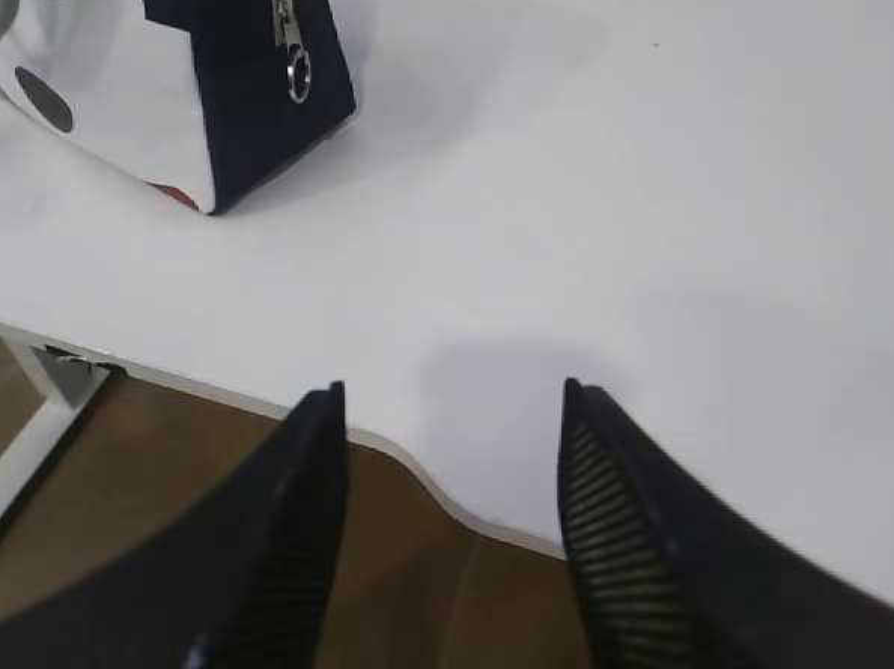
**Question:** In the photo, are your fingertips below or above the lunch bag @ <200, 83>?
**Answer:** below

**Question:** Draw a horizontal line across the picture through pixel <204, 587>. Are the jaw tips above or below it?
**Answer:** above

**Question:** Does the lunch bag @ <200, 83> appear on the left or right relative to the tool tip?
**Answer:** left

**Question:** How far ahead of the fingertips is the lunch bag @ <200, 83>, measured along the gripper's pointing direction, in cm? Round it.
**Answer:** 29

